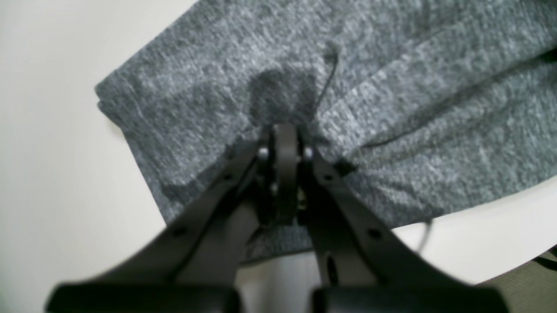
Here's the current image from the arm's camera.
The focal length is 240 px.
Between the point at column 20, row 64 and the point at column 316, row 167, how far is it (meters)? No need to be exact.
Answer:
Roughly 0.29 meters
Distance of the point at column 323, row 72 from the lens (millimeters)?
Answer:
Roughly 133 millimeters
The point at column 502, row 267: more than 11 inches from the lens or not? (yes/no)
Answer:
No
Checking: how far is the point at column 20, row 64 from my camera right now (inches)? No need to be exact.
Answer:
Roughly 8 inches
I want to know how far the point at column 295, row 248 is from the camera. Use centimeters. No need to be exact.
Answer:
Roughly 16 centimeters
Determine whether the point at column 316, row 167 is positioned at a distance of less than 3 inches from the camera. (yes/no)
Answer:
No
